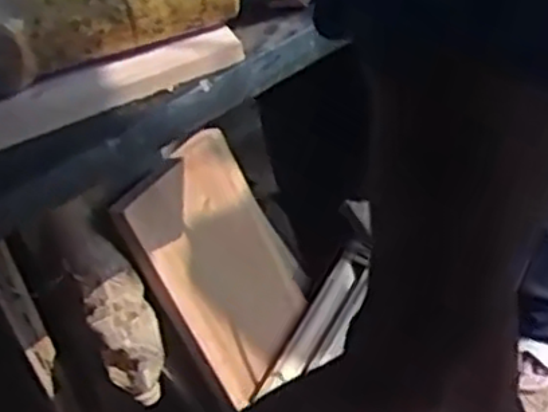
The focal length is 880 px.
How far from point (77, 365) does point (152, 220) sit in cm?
22.4

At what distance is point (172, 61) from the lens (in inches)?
27.23

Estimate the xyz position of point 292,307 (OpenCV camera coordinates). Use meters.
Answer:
(0.023, 0.130, 1.122)

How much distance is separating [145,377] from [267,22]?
1.442 ft

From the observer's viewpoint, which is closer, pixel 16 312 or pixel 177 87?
pixel 177 87

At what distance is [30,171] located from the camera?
25.58 inches

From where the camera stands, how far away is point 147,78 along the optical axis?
2.236 ft

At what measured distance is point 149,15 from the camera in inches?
26.56

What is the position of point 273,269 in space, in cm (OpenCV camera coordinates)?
(-0.1, 7.9, 109.9)

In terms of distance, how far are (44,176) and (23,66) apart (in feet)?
0.277

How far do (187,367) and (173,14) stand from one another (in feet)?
1.471

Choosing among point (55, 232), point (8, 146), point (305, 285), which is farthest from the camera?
point (305, 285)

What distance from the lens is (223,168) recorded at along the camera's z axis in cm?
102.6

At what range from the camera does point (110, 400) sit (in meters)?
1.129

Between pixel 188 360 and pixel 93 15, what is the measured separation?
457mm

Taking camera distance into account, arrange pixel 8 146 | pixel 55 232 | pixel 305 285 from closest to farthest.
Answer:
pixel 8 146, pixel 55 232, pixel 305 285

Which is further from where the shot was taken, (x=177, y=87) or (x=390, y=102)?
(x=390, y=102)

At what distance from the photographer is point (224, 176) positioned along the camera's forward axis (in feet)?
3.364

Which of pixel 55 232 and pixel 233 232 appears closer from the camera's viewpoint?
pixel 55 232

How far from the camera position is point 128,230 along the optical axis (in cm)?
95.4

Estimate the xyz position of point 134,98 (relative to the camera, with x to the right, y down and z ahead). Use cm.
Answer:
(-10.5, -8.1, 67.4)

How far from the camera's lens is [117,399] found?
1.140 metres

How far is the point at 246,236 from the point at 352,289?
0.175 metres
